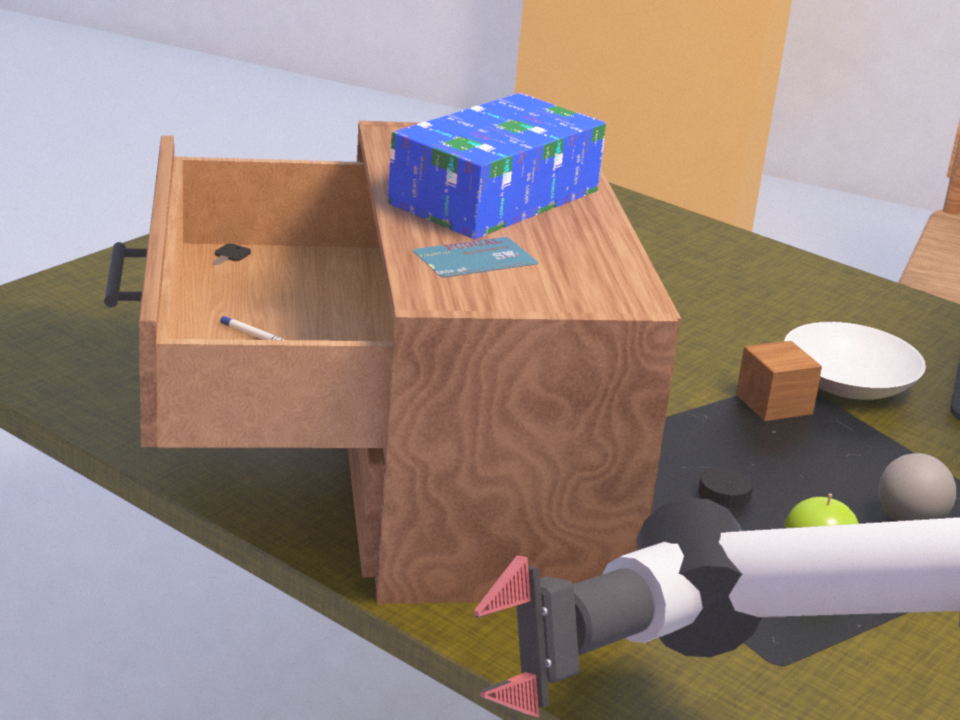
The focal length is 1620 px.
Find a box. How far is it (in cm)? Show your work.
Location: (495, 164)
Edge pixels: (388, 199), (604, 133)
Apparent size = √((604 - 388)² + (199 - 133)²) = 226 px
Actual size ≈ 19.6 cm
Distance = focal length × actual size / apparent size = 1620 × 19.6 / 226 = 140.5 cm
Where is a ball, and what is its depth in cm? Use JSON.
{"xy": [917, 488], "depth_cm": 140.3}
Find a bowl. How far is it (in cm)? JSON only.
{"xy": [859, 359], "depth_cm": 171.7}
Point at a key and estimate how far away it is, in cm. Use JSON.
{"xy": [231, 253], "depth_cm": 151.3}
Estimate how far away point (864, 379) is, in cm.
168.4
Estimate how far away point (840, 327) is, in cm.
172.9
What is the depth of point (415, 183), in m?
1.32
